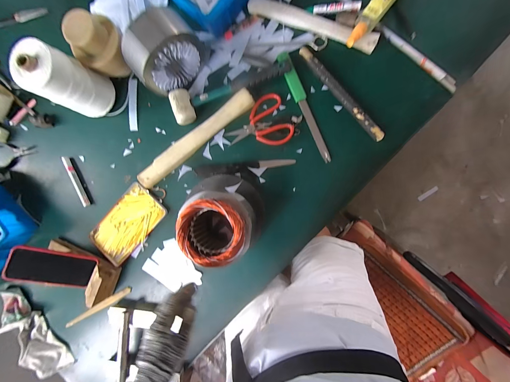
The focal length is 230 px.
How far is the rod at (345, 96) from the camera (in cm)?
50.8
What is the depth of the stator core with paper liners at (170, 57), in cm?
49.5
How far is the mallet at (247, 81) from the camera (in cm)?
53.3
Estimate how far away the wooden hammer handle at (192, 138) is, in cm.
54.8
